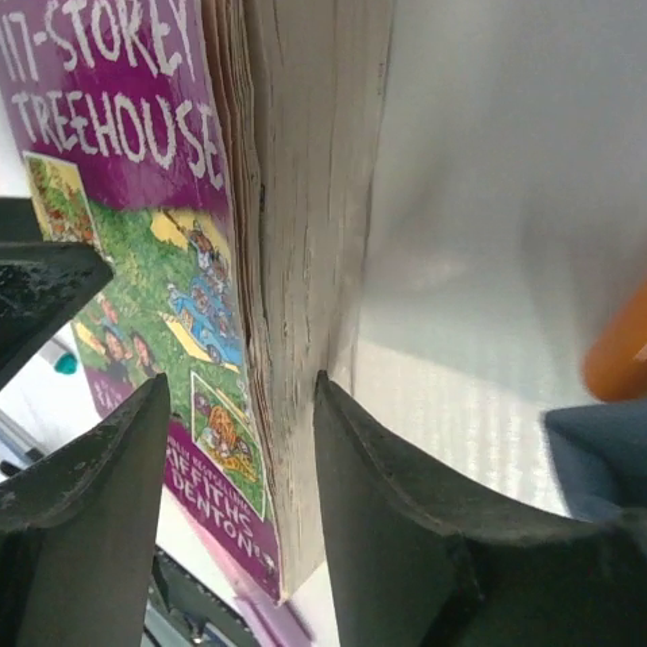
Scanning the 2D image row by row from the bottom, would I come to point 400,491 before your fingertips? yes
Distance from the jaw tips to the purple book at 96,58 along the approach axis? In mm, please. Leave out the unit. 54
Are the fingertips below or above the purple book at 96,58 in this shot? below
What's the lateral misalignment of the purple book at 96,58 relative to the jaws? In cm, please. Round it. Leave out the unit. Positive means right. -3
